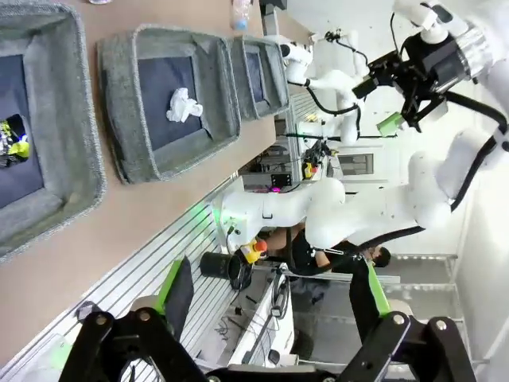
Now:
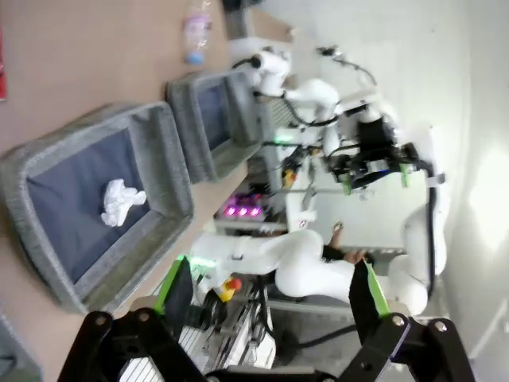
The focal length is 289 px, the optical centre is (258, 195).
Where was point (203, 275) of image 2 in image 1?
[233, 228]
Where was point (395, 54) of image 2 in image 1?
hidden
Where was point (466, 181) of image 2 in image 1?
[479, 184]
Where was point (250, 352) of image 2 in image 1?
[272, 321]
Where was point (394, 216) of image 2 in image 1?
hidden
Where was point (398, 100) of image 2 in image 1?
hidden
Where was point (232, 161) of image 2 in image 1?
[268, 111]
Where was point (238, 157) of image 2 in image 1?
[272, 110]
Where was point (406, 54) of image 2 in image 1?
hidden
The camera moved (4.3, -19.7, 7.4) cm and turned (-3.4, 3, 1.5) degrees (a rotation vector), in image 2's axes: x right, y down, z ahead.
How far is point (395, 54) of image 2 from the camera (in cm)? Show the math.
Same point in image 1: hidden, so can't triangulate
Depth ≈ 255.6 cm
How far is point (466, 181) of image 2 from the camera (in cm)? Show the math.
Same point in image 1: (479, 184)
Lens distortion: too large to triangulate
Depth ≈ 267.6 cm
